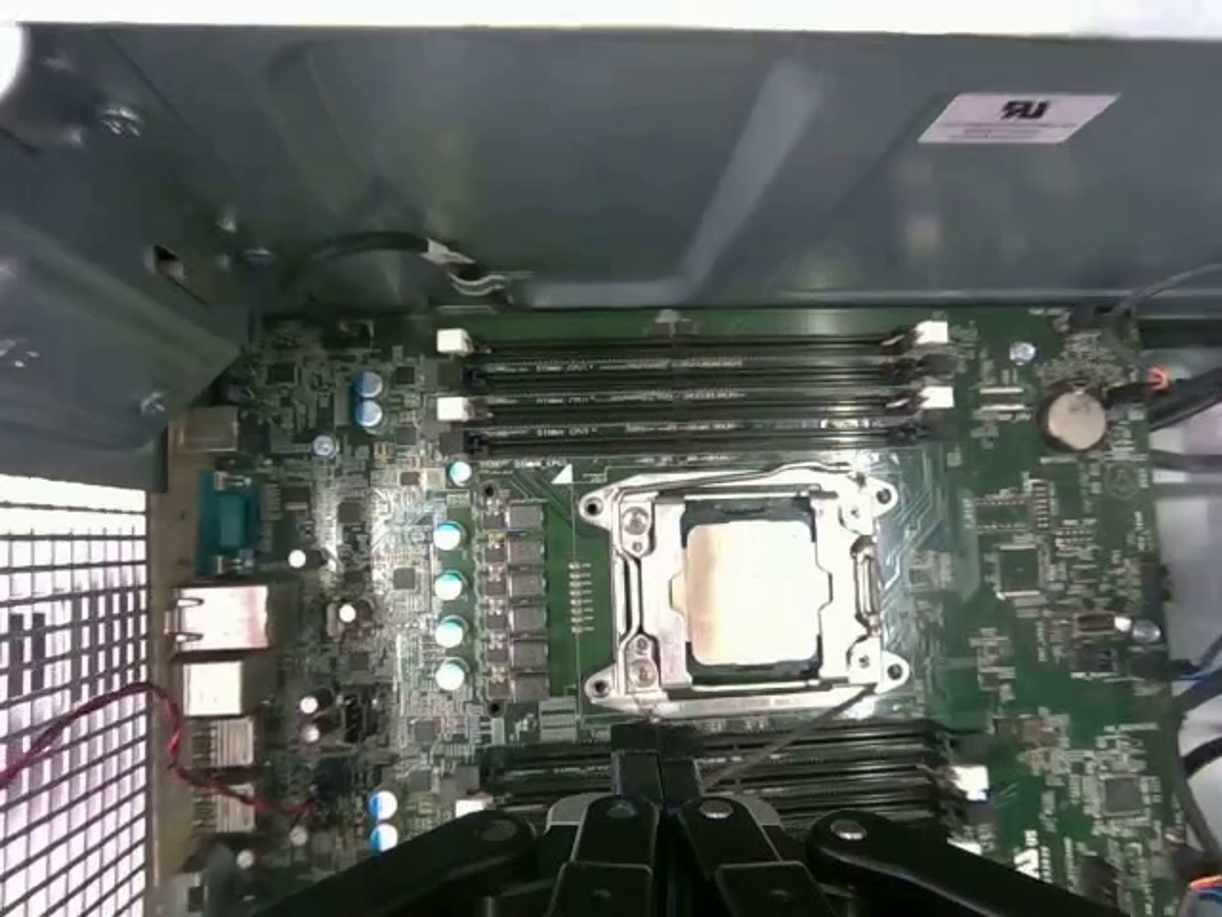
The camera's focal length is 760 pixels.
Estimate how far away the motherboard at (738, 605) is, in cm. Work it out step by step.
Physical span ~ 30.6 cm
Edge pixels: (179, 597), (1162, 612)
Apparent span = sqrt((1162 - 179)**2 + (612 - 597)**2) = 983 px
Depth = focal length * physical span / apparent span = 760 * 30.6 / 983 = 23.7 cm
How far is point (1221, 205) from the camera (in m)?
0.18
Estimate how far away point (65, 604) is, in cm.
16.2
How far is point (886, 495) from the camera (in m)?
0.25
